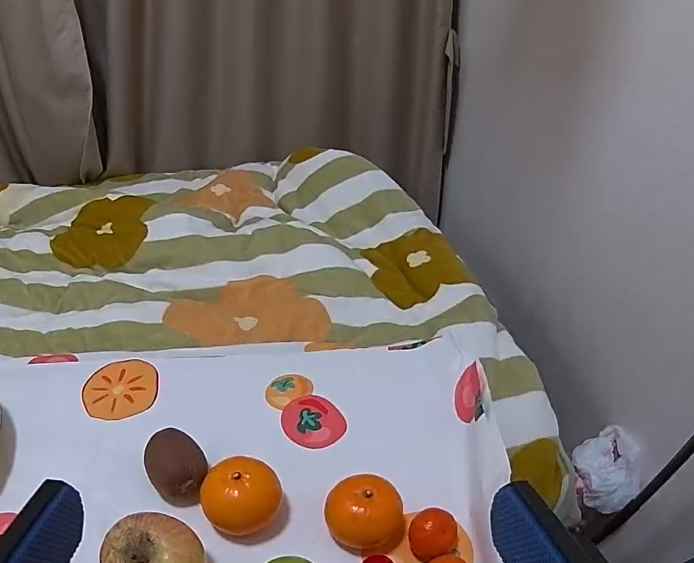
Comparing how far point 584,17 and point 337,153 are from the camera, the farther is point 337,153.
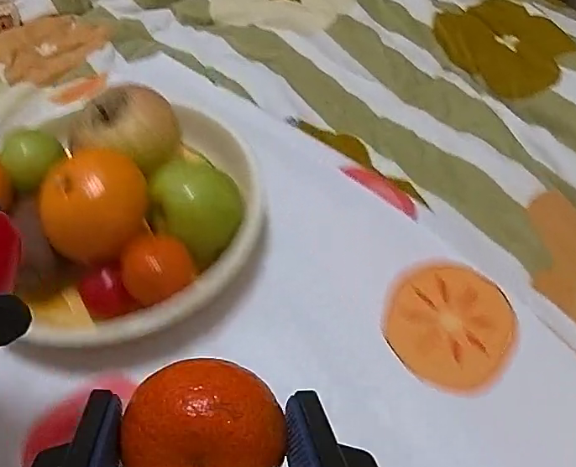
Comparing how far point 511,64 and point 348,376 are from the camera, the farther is point 511,64.
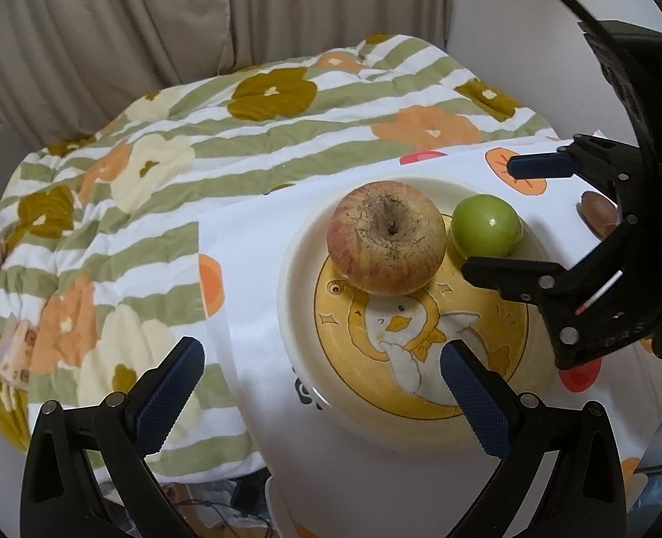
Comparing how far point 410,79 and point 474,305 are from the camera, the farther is point 410,79.
